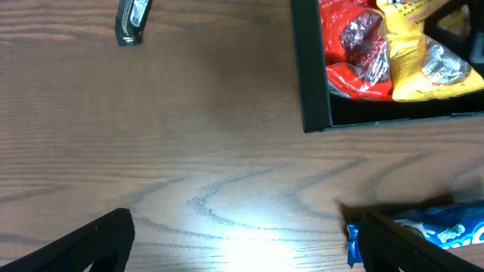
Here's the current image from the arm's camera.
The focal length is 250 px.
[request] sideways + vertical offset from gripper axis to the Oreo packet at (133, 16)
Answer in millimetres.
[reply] It's 127mm left and 73mm up in the gripper's frame.
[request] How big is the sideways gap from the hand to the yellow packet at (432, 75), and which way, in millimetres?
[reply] Approximately 185mm right.
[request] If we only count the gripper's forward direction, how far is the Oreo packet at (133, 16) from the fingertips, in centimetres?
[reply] 24.2cm.
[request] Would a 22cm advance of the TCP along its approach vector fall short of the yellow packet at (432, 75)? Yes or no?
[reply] No
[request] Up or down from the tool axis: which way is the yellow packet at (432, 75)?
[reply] Move the gripper up.
